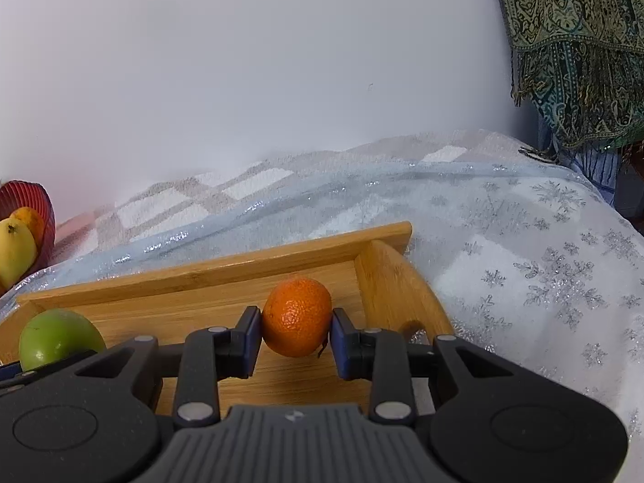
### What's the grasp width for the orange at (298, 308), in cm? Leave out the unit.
2.7

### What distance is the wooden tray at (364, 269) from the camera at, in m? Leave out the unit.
0.217

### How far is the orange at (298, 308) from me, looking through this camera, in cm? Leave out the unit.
12.9

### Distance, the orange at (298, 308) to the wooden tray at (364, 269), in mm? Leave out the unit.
98

